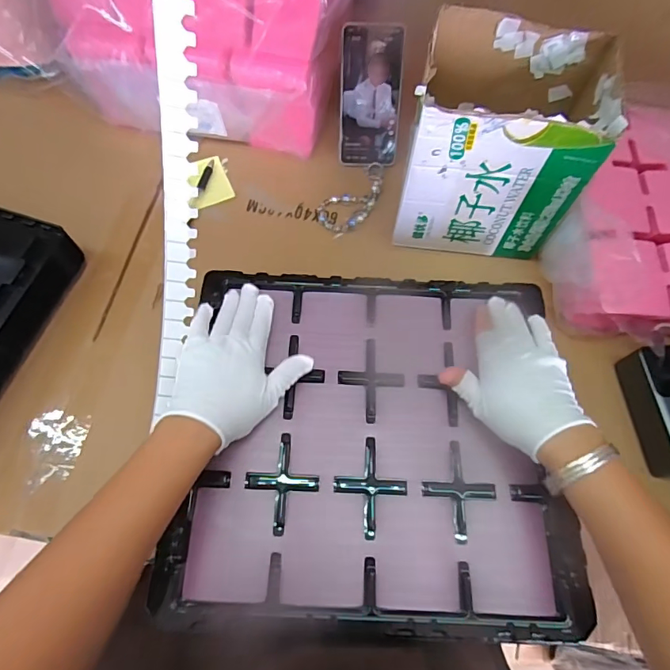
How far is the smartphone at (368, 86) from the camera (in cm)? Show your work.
Opposite edges: (374, 23), (367, 165)
Real span across the line of sight: about 18.6 cm
Span in the image = sqrt((374 - 367)^2 + (165 - 23)^2) = 142 px
Focal length: about 450 px
Distance from the camera = focal length * real span / span in the image = 450 * 18.6 / 142 = 58.9 cm
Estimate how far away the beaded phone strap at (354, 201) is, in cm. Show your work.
Opposite edges: (317, 222), (384, 168)
Real span across the line of sight: about 11.5 cm
Span in the image = sqrt((384 - 317)^2 + (222 - 168)^2) = 86 px
Distance from the camera = focal length * real span / span in the image = 450 * 11.5 / 86 = 60.2 cm
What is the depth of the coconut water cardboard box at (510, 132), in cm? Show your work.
Opposite edges: (521, 18), (486, 256)
Real span across the line of sight: about 27.2 cm
Span in the image = sqrt((521 - 486)^2 + (256 - 18)^2) = 241 px
Distance from the camera = focal length * real span / span in the image = 450 * 27.2 / 241 = 50.8 cm
